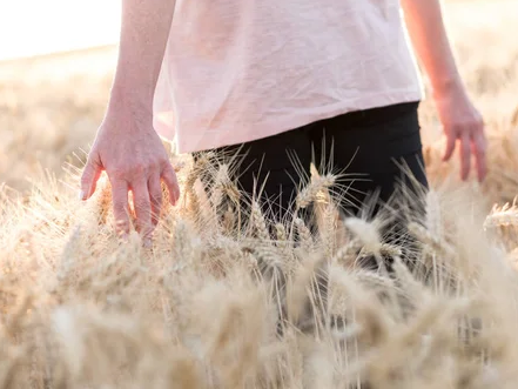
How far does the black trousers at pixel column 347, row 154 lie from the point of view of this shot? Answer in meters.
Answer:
1.716 meters
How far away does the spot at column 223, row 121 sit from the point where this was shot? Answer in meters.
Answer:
1.641 meters
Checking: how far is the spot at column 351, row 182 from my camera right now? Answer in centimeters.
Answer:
175.0 centimeters
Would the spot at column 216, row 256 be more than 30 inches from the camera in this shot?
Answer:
yes
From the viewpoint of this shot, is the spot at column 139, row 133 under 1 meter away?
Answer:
no
